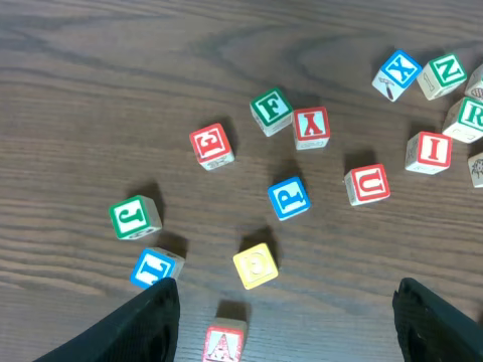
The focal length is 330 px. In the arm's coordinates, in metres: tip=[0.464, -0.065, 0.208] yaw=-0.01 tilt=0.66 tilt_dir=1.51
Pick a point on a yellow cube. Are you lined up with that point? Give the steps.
Yellow cube: at (254, 260)
Spot straight below the gripper: (274, 266)
Error right in the picture: about -0.017 m
Error up in the picture: about 0.004 m
Picture right, in the arm's axes = (cos(yaw), sin(yaw)) = (cos(-0.01), sin(-0.01)) = (1.000, -0.010)
Picture up, in the arm's axes = (-sin(yaw), cos(yaw)) = (0.010, 1.000)
Move = error right * picture right + error up * picture up = -0.017 * (1.000, -0.010) + 0.004 * (0.010, 1.000) = (-0.017, 0.004) m
New position = tip + move = (0.464, -0.065) + (-0.017, 0.004) = (0.447, -0.061) m
Length of the move = sqrt((-0.017)^2 + 0.004^2) = 0.017 m
Lined up (within 0.02 m)? 0.017 < 0.02, so yes
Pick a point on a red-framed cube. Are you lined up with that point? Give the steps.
Red-framed cube: at (208, 140)
Spot straight below the gripper: (274, 266)
Error right in the picture: about -0.060 m
Error up in the picture: about 0.108 m
Picture right, in the arm's axes = (cos(yaw), sin(yaw)) = (cos(-0.01), sin(-0.01)) = (1.000, -0.010)
Picture up, in the arm's axes = (-sin(yaw), cos(yaw)) = (0.010, 1.000)
Move = error right * picture right + error up * picture up = -0.060 * (1.000, -0.010) + 0.108 * (0.010, 1.000) = (-0.059, 0.109) m
New position = tip + move = (0.464, -0.065) + (-0.059, 0.109) = (0.405, 0.044) m
Length of the move = sqrt((-0.059)^2 + 0.109^2) = 0.124 m
Lined up (within 0.02 m)? 0.124 >= 0.02, so no
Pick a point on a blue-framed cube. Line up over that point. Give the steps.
Blue-framed cube: at (287, 192)
Spot straight below the gripper: (274, 266)
Error right in the picture: about 0.010 m
Error up in the picture: about 0.062 m
Picture right, in the arm's axes = (cos(yaw), sin(yaw)) = (cos(-0.01), sin(-0.01)) = (1.000, -0.010)
Picture up, in the arm's axes = (-sin(yaw), cos(yaw)) = (0.010, 1.000)
Move = error right * picture right + error up * picture up = 0.010 * (1.000, -0.010) + 0.062 * (0.010, 1.000) = (0.011, 0.062) m
New position = tip + move = (0.464, -0.065) + (0.011, 0.062) = (0.475, -0.003) m
Length of the move = sqrt(0.011^2 + 0.062^2) = 0.063 m
Lined up before moving (within 0.02 m)? 0.063 >= 0.02, so no
